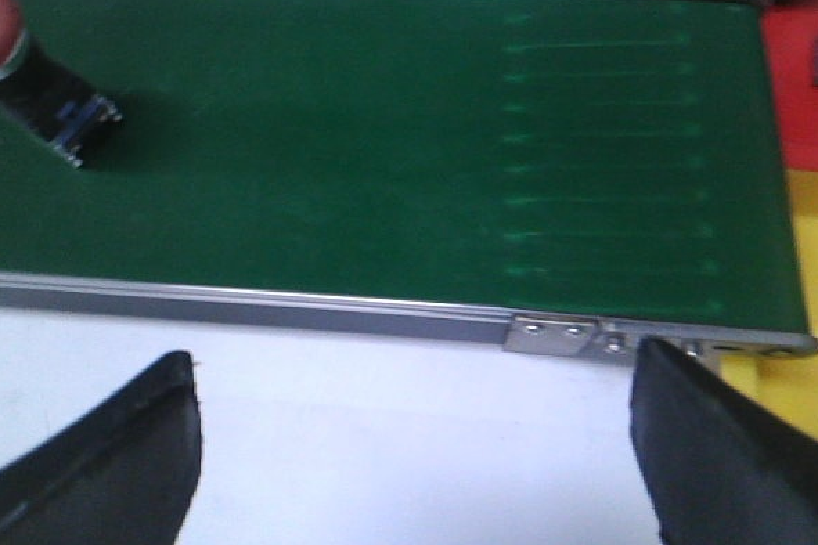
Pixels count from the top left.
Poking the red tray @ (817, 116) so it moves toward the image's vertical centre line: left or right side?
right
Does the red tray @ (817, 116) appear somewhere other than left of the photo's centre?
yes
